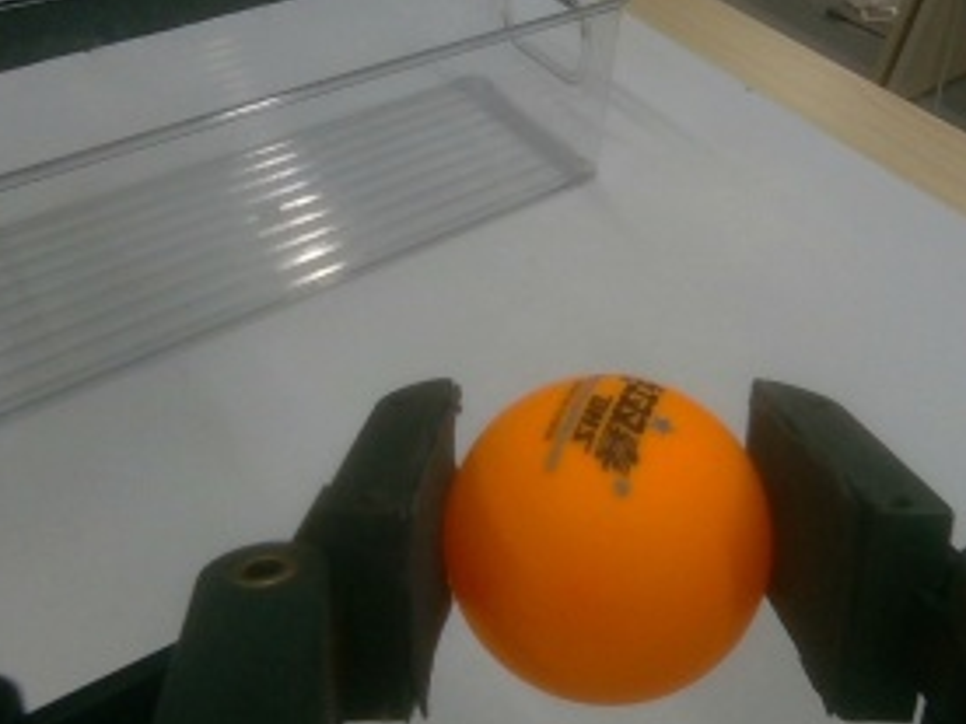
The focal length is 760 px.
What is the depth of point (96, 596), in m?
0.191
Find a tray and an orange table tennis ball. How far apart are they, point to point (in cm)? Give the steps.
Tray: at (348, 155), depth ≈ 30.8 cm
Orange table tennis ball: at (603, 522), depth ≈ 6.9 cm
Gap across the image ≈ 13.5 cm
Depth gap = 30.8 - 6.9 = 23.9 cm
Straight-line distance = √(gap across the image² + depth gap²) = √(13.5² + 23.9²) = 27.4 cm
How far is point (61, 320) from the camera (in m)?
0.246
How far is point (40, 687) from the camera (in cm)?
17.7
